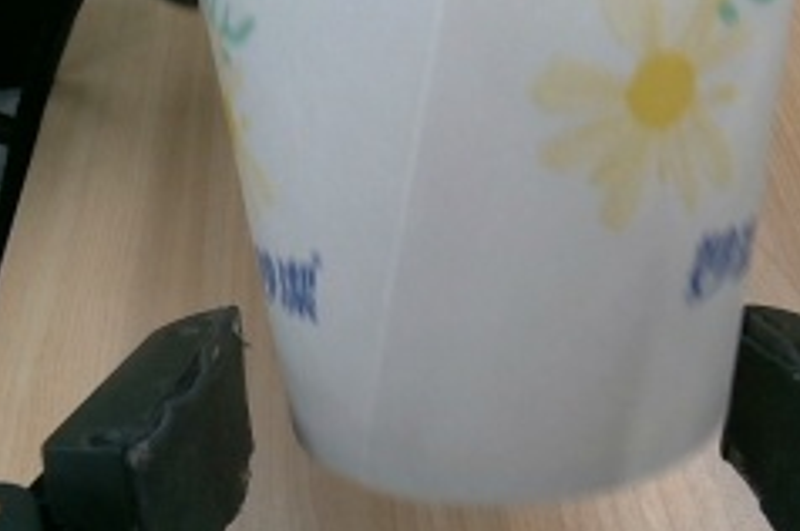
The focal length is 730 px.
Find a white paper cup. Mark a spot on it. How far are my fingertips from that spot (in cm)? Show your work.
Where the fingertips would meet: at (486, 371), depth ≈ 11.2 cm
White paper cup: at (502, 72), depth ≈ 6.6 cm
Ahead = object depth - fingertip depth = 6.6 - 11.2 = -4.6 cm
Right of the fingertips ≈ -0.2 cm
Down from the fingertips ≈ -3.0 cm
Straight-line distance = sqrt(ahead^2 + right^2 + down^2) = sqrt((-4.6)^2 + (-0.2)^2 + (-3.0)^2) = 5.5 cm
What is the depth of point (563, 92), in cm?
6.0
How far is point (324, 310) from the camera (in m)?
0.083
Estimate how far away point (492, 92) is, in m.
0.069
